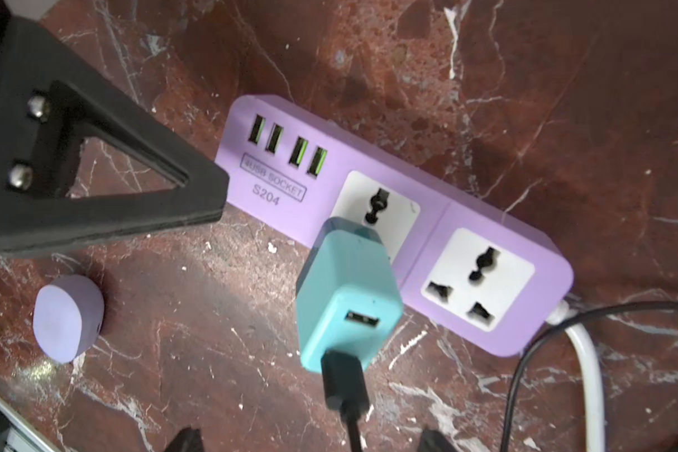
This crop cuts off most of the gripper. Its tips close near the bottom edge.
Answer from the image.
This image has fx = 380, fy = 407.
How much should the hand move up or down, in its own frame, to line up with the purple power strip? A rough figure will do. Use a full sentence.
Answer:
Viewed through the wrist-mounted camera, the purple power strip is displaced vertically from the gripper's boresight by 1 inch up.
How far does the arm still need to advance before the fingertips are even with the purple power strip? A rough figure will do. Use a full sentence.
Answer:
In the pointing direction, the distance still to close between the jaws and the purple power strip is 4 inches.
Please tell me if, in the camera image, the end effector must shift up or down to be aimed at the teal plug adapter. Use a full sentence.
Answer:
In the wrist camera image, pointing straight at the teal plug adapter requires the gripper to move up.
